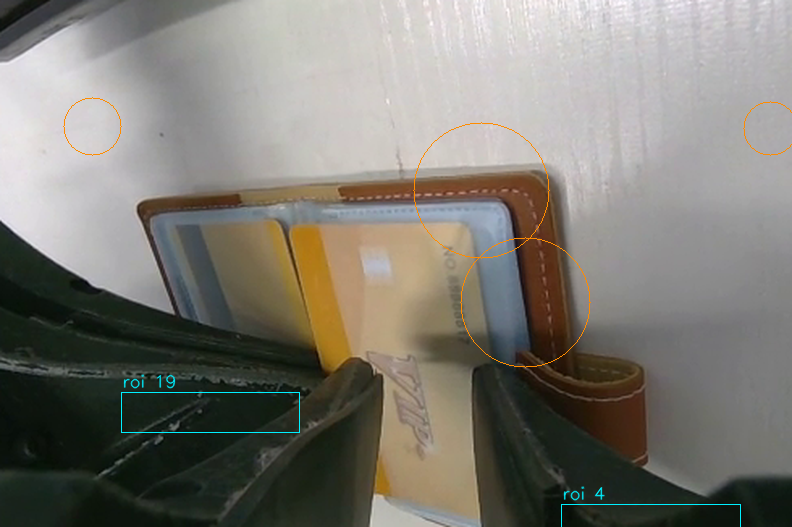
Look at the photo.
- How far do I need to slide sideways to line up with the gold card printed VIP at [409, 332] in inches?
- left by 0.2 inches
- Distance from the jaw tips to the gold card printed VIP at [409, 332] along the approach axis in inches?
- 0.5 inches
